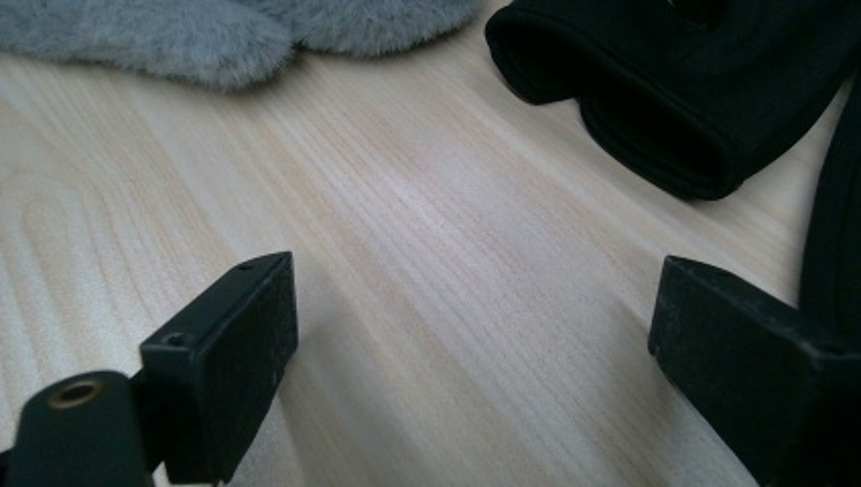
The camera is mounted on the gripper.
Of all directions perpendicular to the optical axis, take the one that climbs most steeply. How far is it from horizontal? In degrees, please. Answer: 29°
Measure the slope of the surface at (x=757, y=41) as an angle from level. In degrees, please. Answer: 5°
